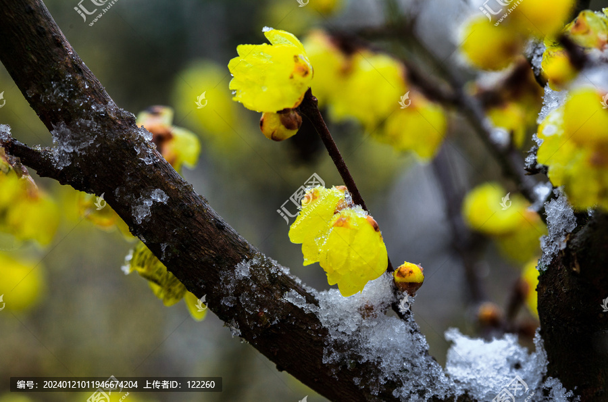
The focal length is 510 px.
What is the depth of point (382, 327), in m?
0.117
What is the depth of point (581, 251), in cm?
9.1
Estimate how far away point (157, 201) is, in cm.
10.7
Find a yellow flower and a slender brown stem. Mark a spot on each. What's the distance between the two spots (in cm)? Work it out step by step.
Yellow flower: at (339, 239), depth ≈ 10.3 cm
Slender brown stem: at (332, 148), depth ≈ 10.9 cm
Difference in the image plane ≈ 1.9 cm
Depth difference = 10.9 - 10.3 = 0.6 cm
Distance = √(difference in the image plane² + depth difference²) = √(1.9² + 0.6²) = 2.0 cm
